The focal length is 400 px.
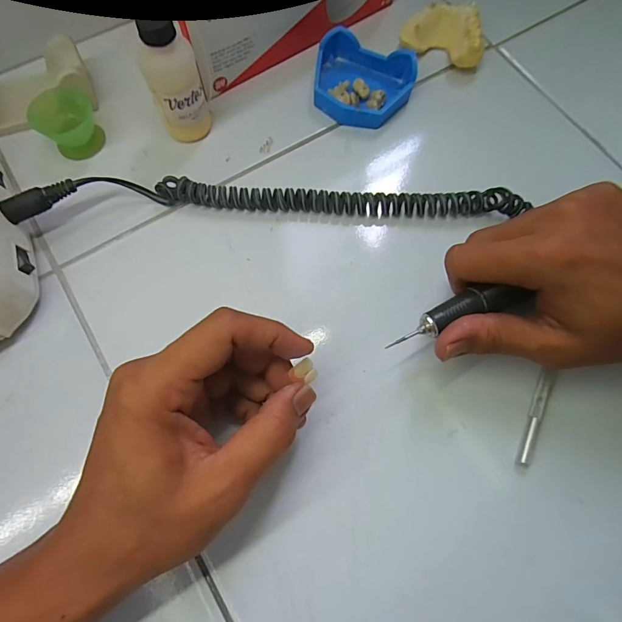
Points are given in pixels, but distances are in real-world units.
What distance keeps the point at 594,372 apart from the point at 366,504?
0.170 m

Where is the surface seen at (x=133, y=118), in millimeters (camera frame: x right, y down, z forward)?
(-142, -155, 320)

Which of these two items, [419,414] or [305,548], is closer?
[305,548]

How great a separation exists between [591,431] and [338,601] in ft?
0.602

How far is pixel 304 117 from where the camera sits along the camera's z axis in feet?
1.060

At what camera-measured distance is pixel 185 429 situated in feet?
0.601

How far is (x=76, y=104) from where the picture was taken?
297 millimetres

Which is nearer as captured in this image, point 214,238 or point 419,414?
point 419,414

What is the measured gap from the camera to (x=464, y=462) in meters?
0.241

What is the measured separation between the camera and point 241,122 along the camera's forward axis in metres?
0.321

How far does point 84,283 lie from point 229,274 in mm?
100

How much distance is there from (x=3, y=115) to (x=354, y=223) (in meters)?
0.287

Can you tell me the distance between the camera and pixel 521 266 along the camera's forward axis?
206 millimetres

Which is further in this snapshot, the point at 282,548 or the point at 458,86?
the point at 458,86

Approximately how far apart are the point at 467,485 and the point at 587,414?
0.298ft

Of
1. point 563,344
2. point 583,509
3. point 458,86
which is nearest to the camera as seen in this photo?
point 563,344

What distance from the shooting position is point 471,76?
1.111ft

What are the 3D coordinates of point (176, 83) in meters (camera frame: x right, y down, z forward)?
(-0.090, -0.152, 0.266)

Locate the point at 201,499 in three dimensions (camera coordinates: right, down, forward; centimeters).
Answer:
(-4.7, 8.1, 17.2)

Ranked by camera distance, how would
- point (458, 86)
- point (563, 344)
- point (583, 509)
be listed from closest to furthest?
1. point (563, 344)
2. point (583, 509)
3. point (458, 86)

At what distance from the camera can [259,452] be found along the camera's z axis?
18.5 centimetres

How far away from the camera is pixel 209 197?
0.930 ft

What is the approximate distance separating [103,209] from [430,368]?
257 mm
